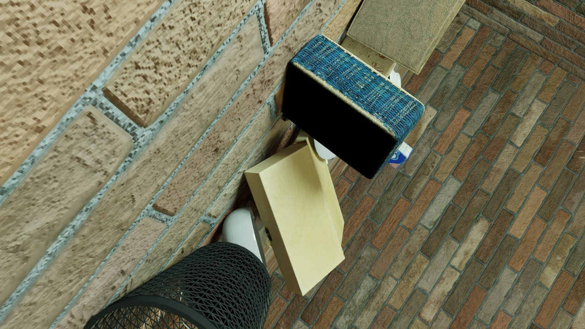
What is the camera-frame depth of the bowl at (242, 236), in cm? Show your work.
Opposite edges: (249, 207), (263, 264)
True span across the view ≈ 11.1 cm
Span in pixels = sqrt((263 - 249)^2 + (264 - 207)^2) = 59 px
Focal length ≈ 420 px
Depth = focal length * true span / span in pixels = 420 * 11.1 / 59 = 79.0 cm
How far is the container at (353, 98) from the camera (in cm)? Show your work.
Opposite edges: (289, 62), (400, 145)
True span across the view ≈ 20.5 cm
Span in pixels = sqrt((400 - 289)^2 + (145 - 62)^2) = 139 px
Depth = focal length * true span / span in pixels = 420 * 20.5 / 139 = 61.9 cm
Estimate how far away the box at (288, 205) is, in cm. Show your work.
Opposite edges: (279, 151), (325, 275)
True span across the view ≈ 25.7 cm
Span in pixels = sqrt((325 - 279)^2 + (275 - 151)^2) = 132 px
Depth = focal length * true span / span in pixels = 420 * 25.7 / 132 = 81.8 cm
